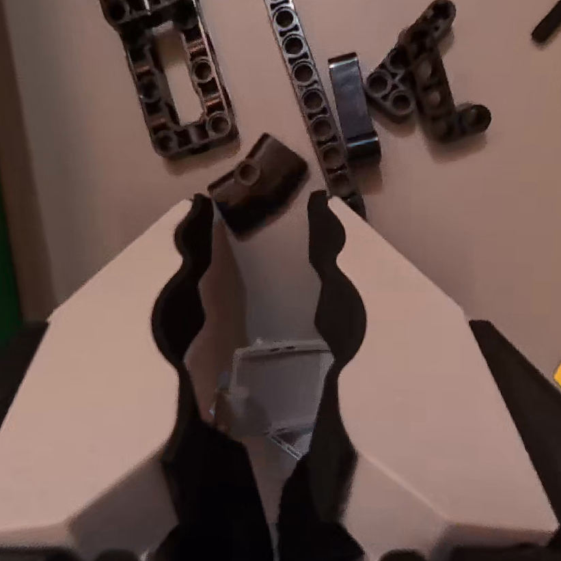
the point at [256, 323] camera distance ... 0.158 metres
lens-to-point at [484, 20] distance ... 0.149 metres
depth reading for the point at [235, 551] ... 0.157 metres
